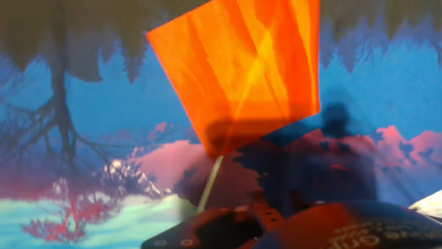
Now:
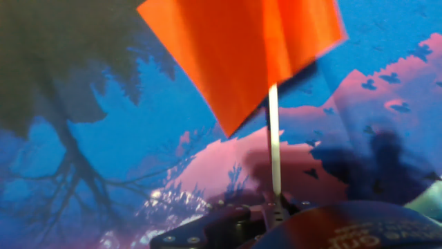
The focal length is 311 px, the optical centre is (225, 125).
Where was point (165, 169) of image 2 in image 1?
[133, 146]
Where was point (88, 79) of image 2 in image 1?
[97, 44]
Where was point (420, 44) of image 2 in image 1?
[379, 132]
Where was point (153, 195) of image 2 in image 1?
[114, 164]
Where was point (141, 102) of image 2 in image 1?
[136, 82]
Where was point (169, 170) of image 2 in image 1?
[136, 148]
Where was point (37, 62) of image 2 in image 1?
[58, 10]
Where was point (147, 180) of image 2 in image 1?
[113, 149]
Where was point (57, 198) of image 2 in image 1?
[29, 132]
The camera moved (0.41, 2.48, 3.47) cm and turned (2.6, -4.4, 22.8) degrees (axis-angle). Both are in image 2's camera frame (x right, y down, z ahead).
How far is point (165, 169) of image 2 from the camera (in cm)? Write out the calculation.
In image 1: (133, 146)
Lens distortion: small
With the camera's turn undone = (133, 146) rotated by (-2.6, 4.4, -22.8) degrees = (175, 188)
Parallax in y = 188 − 169 = 19 px
Pixels from centre = 188 − 125 = 63 px
Depth = (focal length × move down − pixels from centre × move ahead) / parallax = (311 × 2.48 − 63 × 3.47) / 19 = (771.28 − 218.61) / 19 = 552.67 / 19 = 29.1 cm
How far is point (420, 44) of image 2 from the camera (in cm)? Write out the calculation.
In image 1: (379, 132)
Lens distortion: small
With the camera's turn undone = (379, 132) rotated by (-2.6, 4.4, -22.8) degrees = (402, 79)
Parallax in y = 79 − 44 = 35 px
Pixels from centre = 79 − 125 = -46 px
Depth = (focal length × move down − pixels from centre × move ahead) / parallax = (311 × 2.48 − (-46) × 3.47) / 35 = (771.28 − (-159.62)) / 35 = 930.9 / 35 = 26.6 cm
